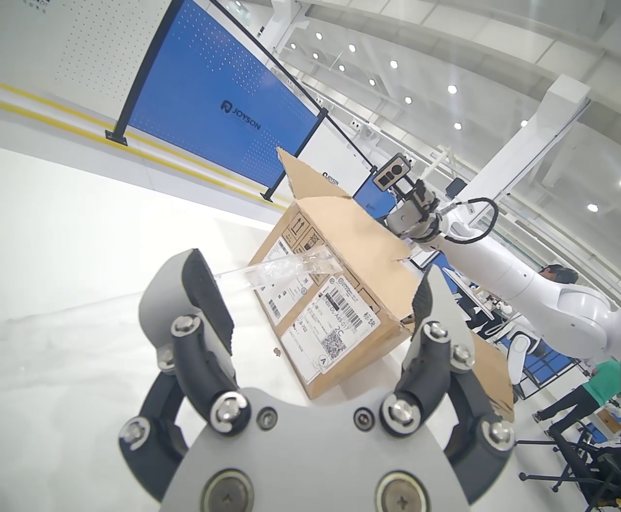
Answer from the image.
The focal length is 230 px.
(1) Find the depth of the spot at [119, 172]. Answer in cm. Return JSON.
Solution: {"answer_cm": 138.7}
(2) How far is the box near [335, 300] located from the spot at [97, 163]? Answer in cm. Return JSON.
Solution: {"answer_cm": 177.7}
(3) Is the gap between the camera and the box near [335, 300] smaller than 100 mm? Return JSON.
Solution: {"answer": false}
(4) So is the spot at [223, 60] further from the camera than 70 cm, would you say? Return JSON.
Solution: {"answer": true}
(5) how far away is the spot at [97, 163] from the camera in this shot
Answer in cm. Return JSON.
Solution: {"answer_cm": 130.5}
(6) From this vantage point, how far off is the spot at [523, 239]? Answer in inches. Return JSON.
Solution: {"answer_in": 229.9}
